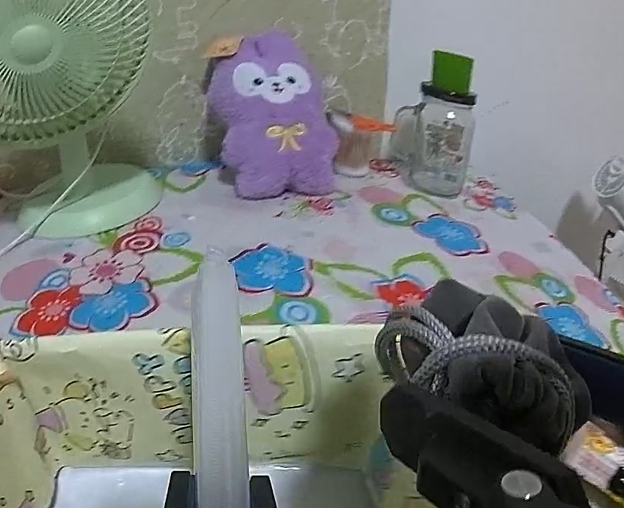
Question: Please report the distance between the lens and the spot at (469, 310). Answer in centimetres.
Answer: Around 12.5 cm

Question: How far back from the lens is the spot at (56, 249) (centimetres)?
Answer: Around 41.6 cm

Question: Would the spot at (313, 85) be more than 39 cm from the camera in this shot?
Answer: Yes

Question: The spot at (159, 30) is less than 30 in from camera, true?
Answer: Yes

